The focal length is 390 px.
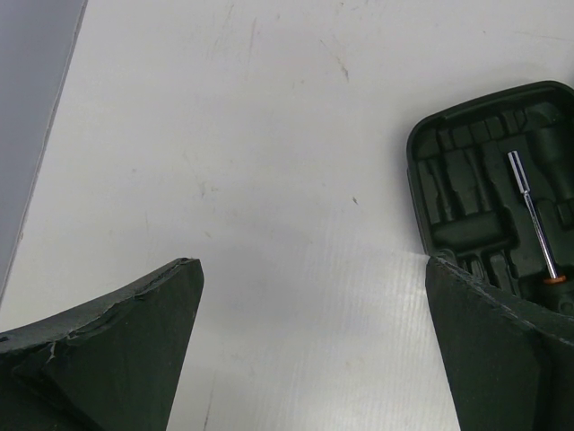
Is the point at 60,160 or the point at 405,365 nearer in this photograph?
the point at 405,365

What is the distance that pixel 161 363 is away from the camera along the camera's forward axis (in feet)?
0.37

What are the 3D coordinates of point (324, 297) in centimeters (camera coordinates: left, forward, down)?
(-3.0, 32.6, 7.0)

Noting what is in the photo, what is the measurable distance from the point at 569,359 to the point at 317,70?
340mm

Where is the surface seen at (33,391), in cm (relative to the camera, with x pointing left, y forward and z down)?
(4.1, 6.4, 2.9)

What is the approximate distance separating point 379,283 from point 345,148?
0.12 meters

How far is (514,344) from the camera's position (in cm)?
7.8

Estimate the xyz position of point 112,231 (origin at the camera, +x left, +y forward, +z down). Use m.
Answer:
(0.165, 0.374, 0.015)

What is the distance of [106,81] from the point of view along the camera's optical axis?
0.40 metres

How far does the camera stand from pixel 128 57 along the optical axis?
400 millimetres

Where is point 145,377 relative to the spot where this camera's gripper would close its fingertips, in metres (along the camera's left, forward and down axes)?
(0.044, -0.045, 0.020)

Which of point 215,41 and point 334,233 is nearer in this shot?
point 334,233

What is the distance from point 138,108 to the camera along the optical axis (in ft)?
1.28

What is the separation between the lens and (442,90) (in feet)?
1.10

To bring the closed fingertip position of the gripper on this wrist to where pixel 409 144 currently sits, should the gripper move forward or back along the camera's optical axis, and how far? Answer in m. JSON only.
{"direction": "forward", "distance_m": 0.147}

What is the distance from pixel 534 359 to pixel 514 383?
11 millimetres

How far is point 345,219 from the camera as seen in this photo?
13.10 inches

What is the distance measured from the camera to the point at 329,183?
1.118ft

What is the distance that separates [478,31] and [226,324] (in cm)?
34.5

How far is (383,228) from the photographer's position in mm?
325

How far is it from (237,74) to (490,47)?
23.3 centimetres

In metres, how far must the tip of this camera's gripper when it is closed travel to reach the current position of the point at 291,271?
0.19

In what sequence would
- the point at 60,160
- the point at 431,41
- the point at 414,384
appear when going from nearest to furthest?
the point at 414,384 → the point at 431,41 → the point at 60,160

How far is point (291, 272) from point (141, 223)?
150 mm

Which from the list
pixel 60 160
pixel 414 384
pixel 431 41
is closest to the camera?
pixel 414 384

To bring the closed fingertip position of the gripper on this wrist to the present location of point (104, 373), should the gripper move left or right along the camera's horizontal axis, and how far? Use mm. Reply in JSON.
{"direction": "left", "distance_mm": 46}
